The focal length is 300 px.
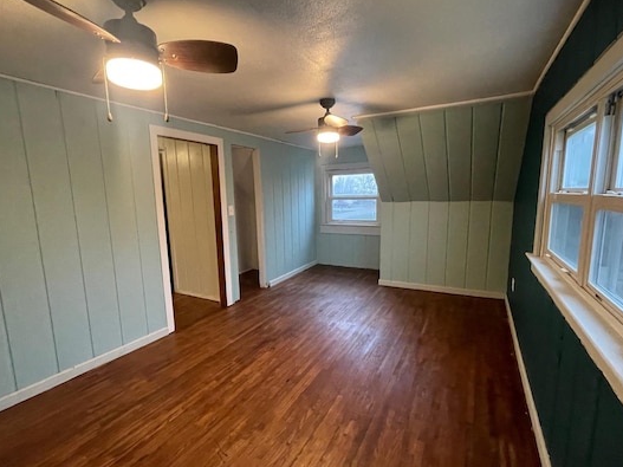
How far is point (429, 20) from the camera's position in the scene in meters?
1.48

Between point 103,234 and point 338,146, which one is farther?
point 338,146

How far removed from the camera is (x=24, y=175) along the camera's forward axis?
2074mm

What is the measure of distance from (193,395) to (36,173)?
75.2 inches

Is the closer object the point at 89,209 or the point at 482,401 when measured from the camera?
the point at 482,401

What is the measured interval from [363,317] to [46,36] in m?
3.31

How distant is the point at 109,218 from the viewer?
2553mm

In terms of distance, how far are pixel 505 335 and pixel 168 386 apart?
3031mm

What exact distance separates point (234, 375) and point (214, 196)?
2038 mm

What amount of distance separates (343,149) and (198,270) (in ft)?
10.3

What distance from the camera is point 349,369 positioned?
240 cm

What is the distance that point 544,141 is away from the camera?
2.23m

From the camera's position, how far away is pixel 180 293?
14.1 ft

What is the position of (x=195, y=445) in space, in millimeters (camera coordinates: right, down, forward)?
(-655, 1202, 1695)

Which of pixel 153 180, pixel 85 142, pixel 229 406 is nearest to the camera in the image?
pixel 229 406

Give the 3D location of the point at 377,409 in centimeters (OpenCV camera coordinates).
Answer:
(43, 115, 195)

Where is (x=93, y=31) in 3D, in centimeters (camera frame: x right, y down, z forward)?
(-79, -73, 112)

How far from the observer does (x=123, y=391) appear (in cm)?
218

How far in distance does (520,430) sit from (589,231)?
1.23m

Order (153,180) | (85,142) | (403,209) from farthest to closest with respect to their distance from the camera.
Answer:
(403,209), (153,180), (85,142)

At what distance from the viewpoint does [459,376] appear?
2.28m

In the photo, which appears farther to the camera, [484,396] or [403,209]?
[403,209]

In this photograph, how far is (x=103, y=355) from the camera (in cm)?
254
